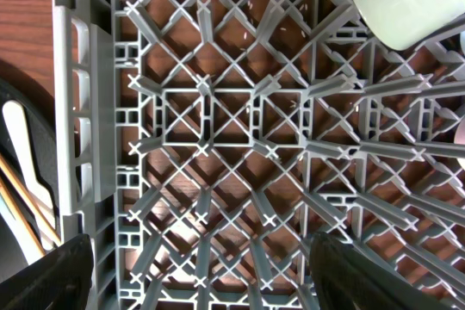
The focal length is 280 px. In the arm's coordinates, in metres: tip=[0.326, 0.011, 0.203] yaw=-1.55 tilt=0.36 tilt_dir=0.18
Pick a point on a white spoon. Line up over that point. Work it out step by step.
White spoon: pixel (21, 141)
Going straight down, the gripper lands at: (212, 173)
Error right in the picture ≈ -0.211 m
Error up in the picture ≈ 0.034 m
Picture right, in the arm's axes = (cos(yaw), sin(yaw)) = (cos(-1.55), sin(-1.55)) = (0.021, -1.000)
Picture up, in the arm's axes = (-sin(yaw), cos(yaw)) = (1.000, 0.021)
Move = error right · picture right + error up · picture up = -0.211 · (0.021, -1.000) + 0.034 · (1.000, 0.021) = (0.030, 0.212) m
Target = tip + move = (0.326, 0.011) + (0.030, 0.212) = (0.356, 0.223) m
Distance to move = √(0.030² + 0.212²) = 0.214 m
Lined up to begin with (within 0.02 m)? 0.214 ≥ 0.02, so no
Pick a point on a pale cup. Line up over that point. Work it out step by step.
Pale cup: pixel (408, 21)
Going straight down, the gripper lands at: (212, 173)
Error right in the picture ≈ 0.130 m
Error up in the picture ≈ 0.117 m
Picture right, in the arm's axes = (cos(yaw), sin(yaw)) = (cos(-1.55), sin(-1.55)) = (0.021, -1.000)
Picture up, in the arm's axes = (-sin(yaw), cos(yaw)) = (1.000, 0.021)
Move = error right · picture right + error up · picture up = 0.130 · (0.021, -1.000) + 0.117 · (1.000, 0.021) = (0.120, -0.128) m
Target = tip + move = (0.326, 0.011) + (0.120, -0.128) = (0.446, -0.117) m
Distance to move = √(0.120² + (-0.128)²) = 0.175 m
Lined up to begin with (within 0.02 m)? 0.175 ≥ 0.02, so no
